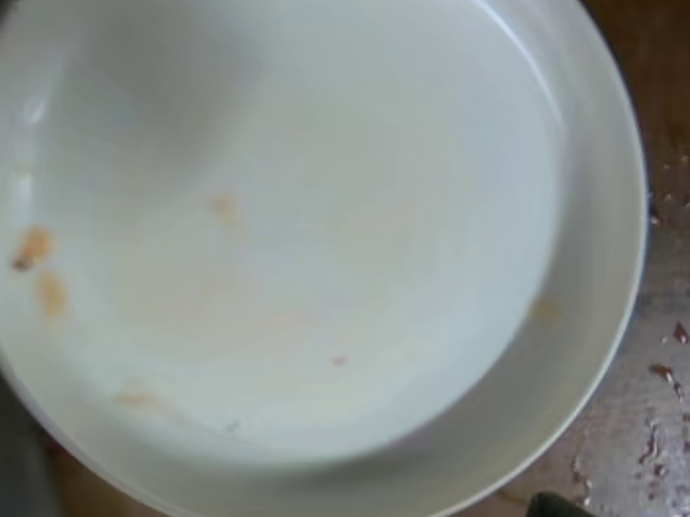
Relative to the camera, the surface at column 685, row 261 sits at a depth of 0.199 m.
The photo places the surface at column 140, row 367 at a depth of 0.201 m.
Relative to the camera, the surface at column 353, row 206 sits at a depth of 0.190 m.
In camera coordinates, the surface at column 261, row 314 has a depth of 0.199 m.
